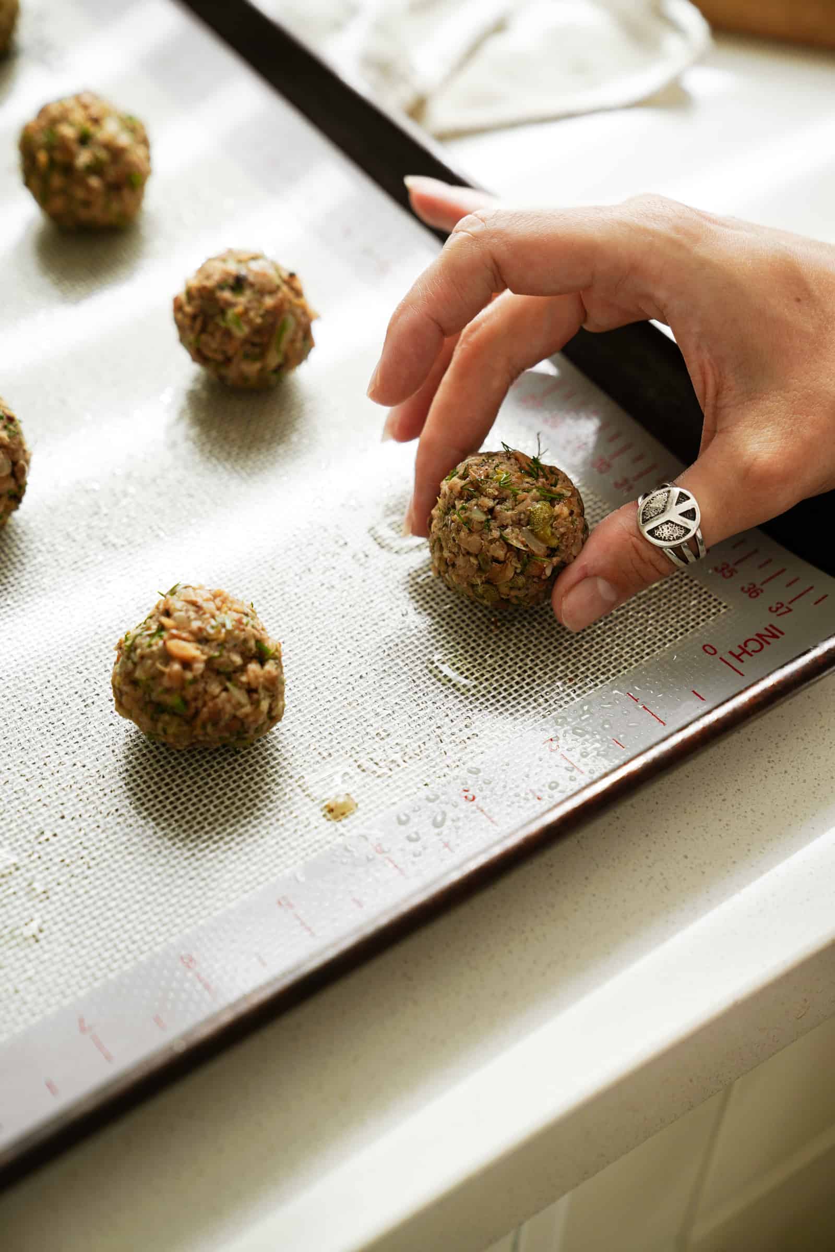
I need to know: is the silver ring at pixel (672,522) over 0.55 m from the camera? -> No
